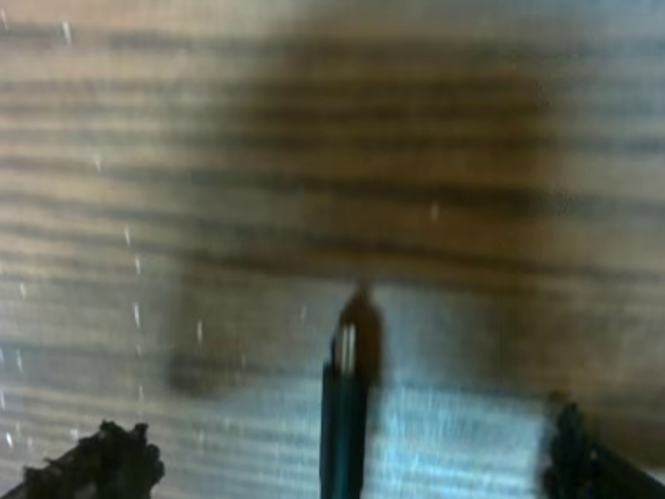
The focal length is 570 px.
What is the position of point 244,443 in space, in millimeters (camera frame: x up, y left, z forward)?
(-39, 17, 114)

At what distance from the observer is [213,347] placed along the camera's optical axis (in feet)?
0.36

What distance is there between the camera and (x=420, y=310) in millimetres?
98

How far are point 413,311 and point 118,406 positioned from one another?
0.214 ft

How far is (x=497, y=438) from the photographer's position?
0.333ft

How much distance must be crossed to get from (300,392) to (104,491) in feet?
0.13

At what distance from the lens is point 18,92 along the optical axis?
0.10 m

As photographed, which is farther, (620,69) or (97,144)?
(97,144)

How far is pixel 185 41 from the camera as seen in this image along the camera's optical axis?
95mm

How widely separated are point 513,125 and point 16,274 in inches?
3.86

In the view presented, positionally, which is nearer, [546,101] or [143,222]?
[546,101]

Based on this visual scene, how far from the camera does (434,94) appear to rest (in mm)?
88

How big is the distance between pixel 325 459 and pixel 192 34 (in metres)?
0.08

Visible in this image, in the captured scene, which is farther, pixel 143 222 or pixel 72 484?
pixel 143 222

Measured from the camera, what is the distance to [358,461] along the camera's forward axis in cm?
10.1

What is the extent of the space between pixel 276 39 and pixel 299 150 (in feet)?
0.06

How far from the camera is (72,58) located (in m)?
0.10

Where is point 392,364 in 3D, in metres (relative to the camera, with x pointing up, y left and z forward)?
(-0.021, -0.011, 0.102)

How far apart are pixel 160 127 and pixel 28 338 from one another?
0.06 metres

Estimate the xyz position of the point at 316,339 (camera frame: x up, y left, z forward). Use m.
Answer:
(-0.016, 0.003, 0.104)

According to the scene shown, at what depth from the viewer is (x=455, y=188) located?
3.59 inches
